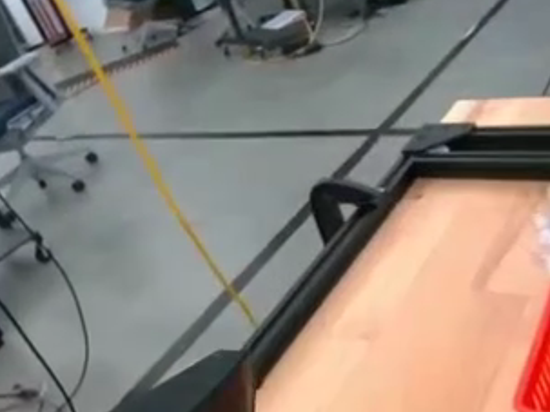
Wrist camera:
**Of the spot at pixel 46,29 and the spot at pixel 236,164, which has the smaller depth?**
the spot at pixel 236,164

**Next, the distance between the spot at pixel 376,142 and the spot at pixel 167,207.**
3.4 feet

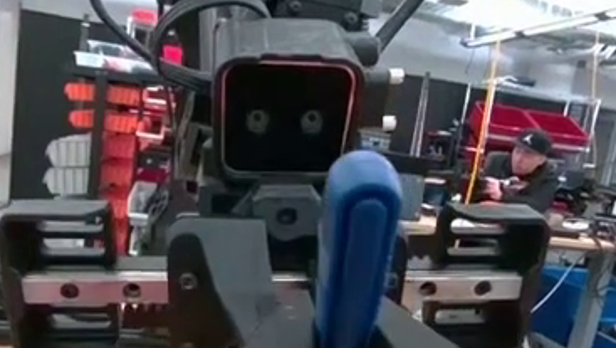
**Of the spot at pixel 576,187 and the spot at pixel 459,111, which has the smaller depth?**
the spot at pixel 576,187

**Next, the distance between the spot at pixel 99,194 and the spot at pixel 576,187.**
9.1 feet

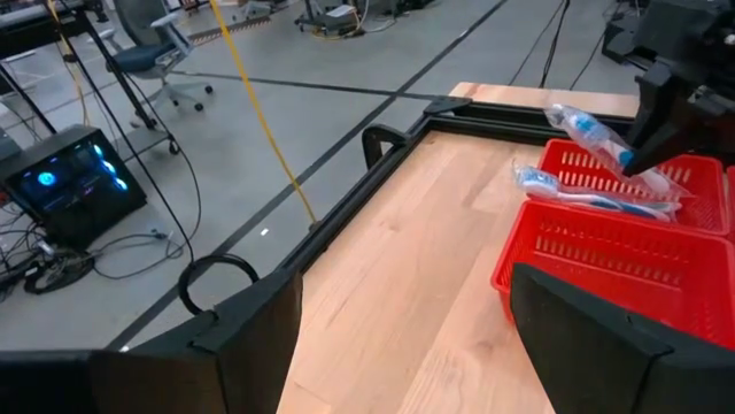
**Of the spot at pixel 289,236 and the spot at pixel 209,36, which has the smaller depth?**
the spot at pixel 289,236

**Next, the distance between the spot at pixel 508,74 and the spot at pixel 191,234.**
7.7 feet

